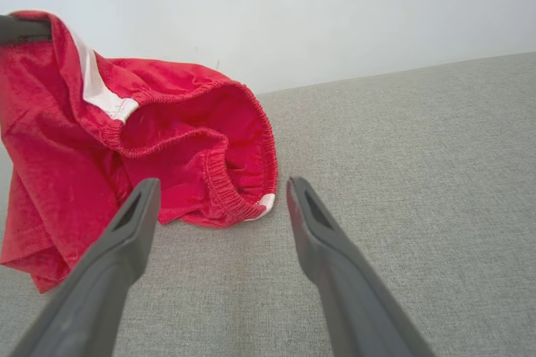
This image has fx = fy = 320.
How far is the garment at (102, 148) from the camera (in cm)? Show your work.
Real span ≈ 18.4 cm
Edge pixels: (8, 153), (273, 140)
Apparent span = sqrt((273 - 8)^2 + (153 - 140)^2) = 265 px
Distance = focal length * real span / apparent span = 320 * 18.4 / 265 = 22.2 cm
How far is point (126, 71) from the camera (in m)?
0.24
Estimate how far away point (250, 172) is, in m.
0.26
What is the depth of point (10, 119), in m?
0.20
